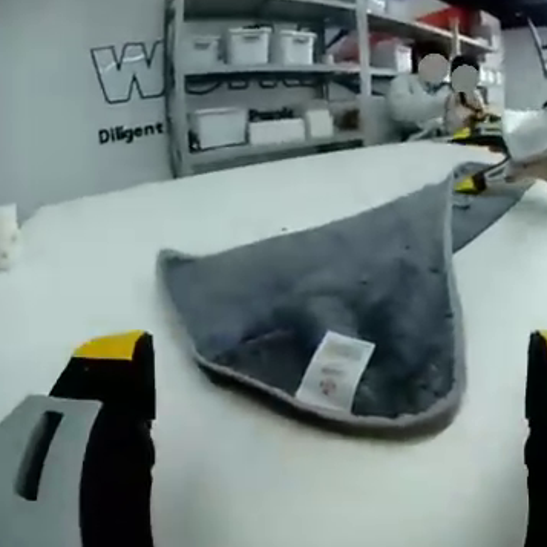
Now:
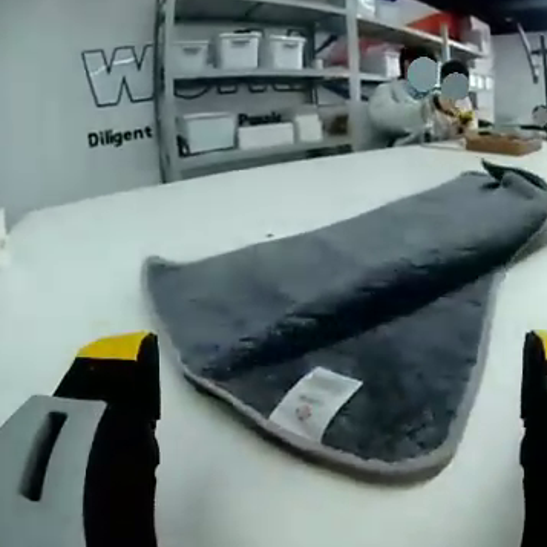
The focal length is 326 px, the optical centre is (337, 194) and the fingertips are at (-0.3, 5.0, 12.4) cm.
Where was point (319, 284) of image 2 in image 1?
[335, 275]
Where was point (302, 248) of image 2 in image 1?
[318, 240]
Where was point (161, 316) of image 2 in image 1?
[176, 307]
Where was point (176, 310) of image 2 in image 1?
[192, 301]
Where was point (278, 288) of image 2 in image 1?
[293, 278]
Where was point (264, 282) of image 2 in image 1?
[279, 273]
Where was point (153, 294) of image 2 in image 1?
[168, 286]
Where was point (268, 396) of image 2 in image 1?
[284, 380]
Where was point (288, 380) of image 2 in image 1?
[305, 359]
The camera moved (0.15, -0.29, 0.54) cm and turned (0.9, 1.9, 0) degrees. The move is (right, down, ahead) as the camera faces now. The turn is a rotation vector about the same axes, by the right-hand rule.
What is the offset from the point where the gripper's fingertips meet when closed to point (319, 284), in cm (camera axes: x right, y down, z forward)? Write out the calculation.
Same point in image 1: (335, 275)
Lens distortion: small
Without the rotation = (335, 275) rotated by (-0.9, -1.9, 0) degrees = (324, 281)
Disparity in x = 324 − 319 = 5 px, too small to triangulate
Estimated depth ≈ 26.3 cm
Right of the camera = (x − centre x) × depth / focal length = (319 − 337) × 26.3 / 326 = -1.5 cm
Down from the camera = (y − centre y) × depth / focal length = (284 − 194) × 26.3 / 326 = 7.3 cm
Offset = (right, down, depth) − fingertips = (-1.5, 7.3, 26.3) − (-0.3, 5.0, 12.4) = (-1.2, 2.3, 13.9) cm
Would the fingertips close on that exact spot? no
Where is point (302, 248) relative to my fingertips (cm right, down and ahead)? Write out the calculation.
Same point in image 1: (318, 240)
Lens distortion: small
Without the rotation = (318, 240) rotated by (-0.9, -1.9, 0) degrees = (307, 245)
Disparity in x = 307 − 302 = 5 px, too small to triangulate
Estimated depth ≈ 34.1 cm
Right of the camera = (x − centre x) × depth / focal length = (302 − 337) × 34.1 / 326 = -3.7 cm
Down from the camera = (y − centre y) × depth / focal length = (248 − 194) × 34.1 / 326 = 5.6 cm
Offset = (right, down, depth) − fingertips = (-3.7, 5.6, 34.1) − (-0.3, 5.0, 12.4) = (-3.4, 0.6, 21.7) cm
Would the fingertips close on that exact spot? no
